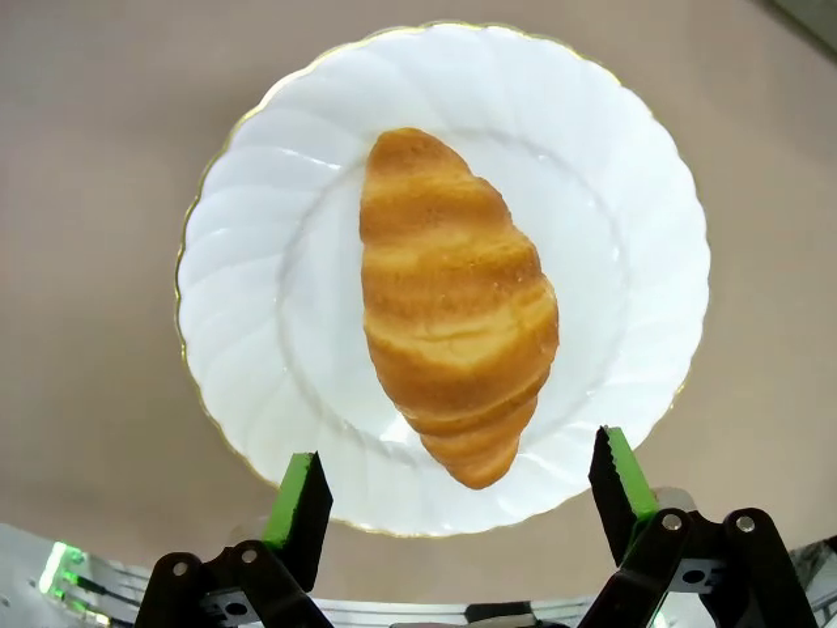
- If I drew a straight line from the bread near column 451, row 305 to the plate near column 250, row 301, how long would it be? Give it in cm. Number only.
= 7.9
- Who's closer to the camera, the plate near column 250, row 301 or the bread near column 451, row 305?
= bread
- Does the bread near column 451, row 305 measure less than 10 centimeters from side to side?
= Yes.
